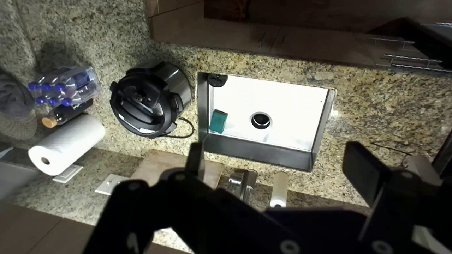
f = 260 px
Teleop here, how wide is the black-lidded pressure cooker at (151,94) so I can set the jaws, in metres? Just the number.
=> 0.286
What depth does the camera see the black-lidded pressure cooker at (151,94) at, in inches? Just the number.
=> 32.3
